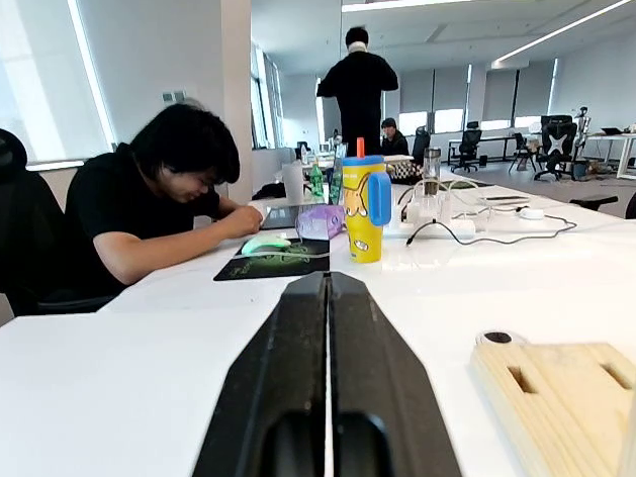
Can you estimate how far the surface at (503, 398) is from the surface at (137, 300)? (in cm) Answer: 57.2 centimeters.
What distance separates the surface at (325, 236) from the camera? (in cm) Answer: 81.9 centimeters.
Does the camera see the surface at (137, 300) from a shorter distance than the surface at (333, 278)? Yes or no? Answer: No.
